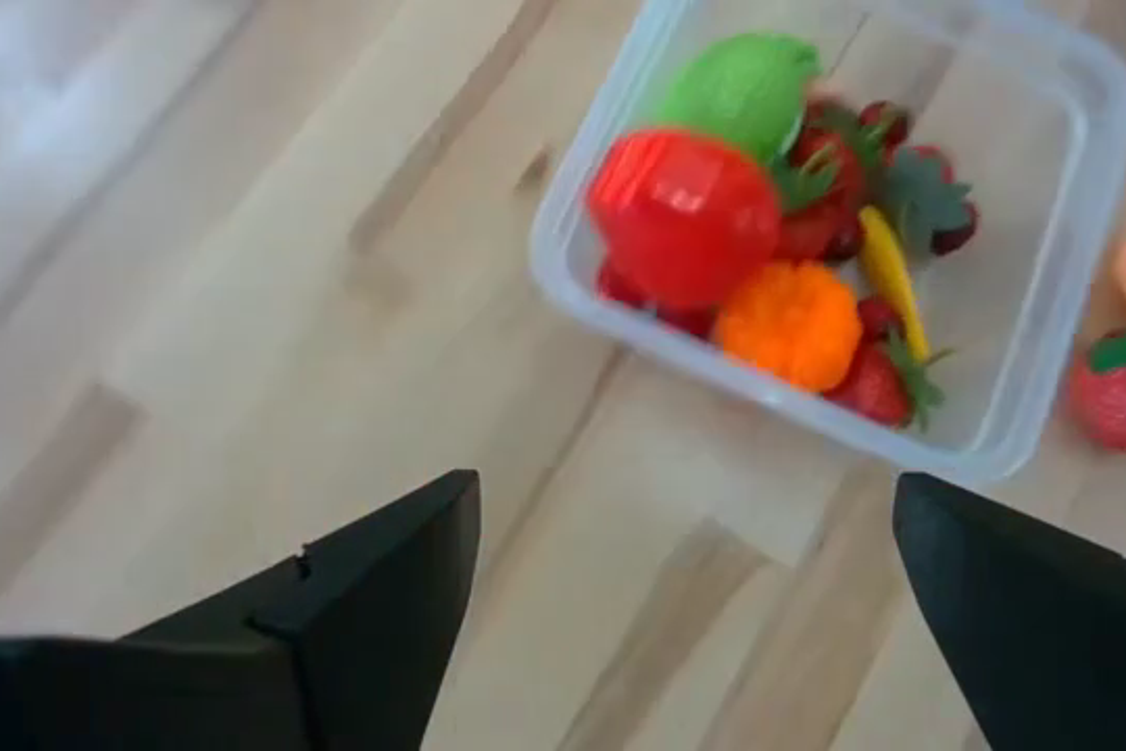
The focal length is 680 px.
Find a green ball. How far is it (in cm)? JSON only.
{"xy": [739, 88], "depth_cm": 24.3}
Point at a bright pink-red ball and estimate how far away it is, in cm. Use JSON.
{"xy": [682, 209], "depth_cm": 21.1}
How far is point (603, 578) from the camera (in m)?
0.26
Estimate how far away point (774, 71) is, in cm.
24.7
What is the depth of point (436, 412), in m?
0.26
